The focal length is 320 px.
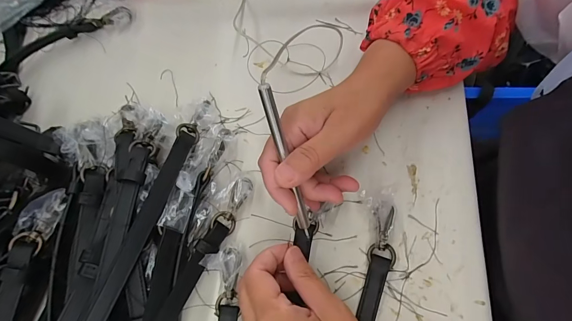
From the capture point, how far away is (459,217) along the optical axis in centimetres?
28.3

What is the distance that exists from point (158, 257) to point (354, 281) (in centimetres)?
16.5

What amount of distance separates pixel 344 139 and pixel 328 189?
1.79 inches

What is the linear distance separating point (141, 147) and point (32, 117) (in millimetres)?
169

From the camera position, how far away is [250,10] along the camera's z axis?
1.200ft

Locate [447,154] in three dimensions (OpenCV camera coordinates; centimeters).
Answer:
(15.2, -0.5, 30.5)

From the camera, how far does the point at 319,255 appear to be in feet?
0.941

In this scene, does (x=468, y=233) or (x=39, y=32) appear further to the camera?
(x=39, y=32)

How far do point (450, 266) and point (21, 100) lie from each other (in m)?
0.462

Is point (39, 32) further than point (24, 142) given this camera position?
Yes

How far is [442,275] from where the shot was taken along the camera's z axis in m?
0.269

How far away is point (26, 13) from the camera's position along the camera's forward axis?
37.7cm

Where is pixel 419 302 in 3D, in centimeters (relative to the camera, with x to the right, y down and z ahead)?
(10.9, 11.6, 26.5)

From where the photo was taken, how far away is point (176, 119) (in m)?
0.319

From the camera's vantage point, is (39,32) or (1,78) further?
(39,32)

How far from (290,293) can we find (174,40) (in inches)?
11.69

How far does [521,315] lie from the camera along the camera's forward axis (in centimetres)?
23.9

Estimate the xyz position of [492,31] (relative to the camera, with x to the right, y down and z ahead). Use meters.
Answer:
(0.172, -0.108, 0.270)

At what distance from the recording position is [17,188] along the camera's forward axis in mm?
291

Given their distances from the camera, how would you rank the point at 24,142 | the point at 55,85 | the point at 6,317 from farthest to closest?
the point at 55,85 → the point at 24,142 → the point at 6,317

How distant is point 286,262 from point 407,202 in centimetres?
12.5

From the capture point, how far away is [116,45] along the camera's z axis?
1.217 ft

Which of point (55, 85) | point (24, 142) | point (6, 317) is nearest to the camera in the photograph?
point (6, 317)
